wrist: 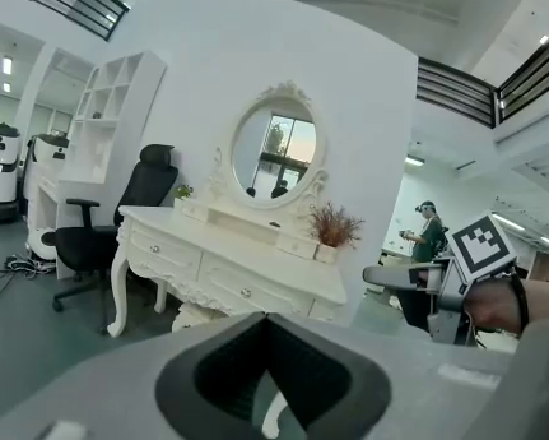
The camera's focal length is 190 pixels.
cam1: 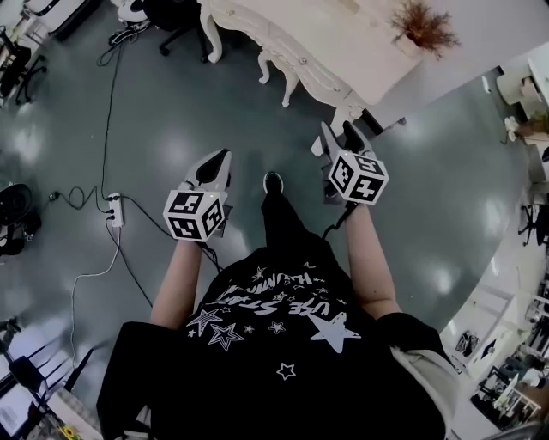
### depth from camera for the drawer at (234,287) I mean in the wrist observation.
591 mm

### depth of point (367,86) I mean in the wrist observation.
841 mm

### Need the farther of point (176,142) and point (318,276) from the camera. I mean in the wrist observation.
Point (176,142)

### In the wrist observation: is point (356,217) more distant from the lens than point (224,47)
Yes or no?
No

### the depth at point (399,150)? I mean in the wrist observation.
830 mm

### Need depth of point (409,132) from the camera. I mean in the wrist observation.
812 mm

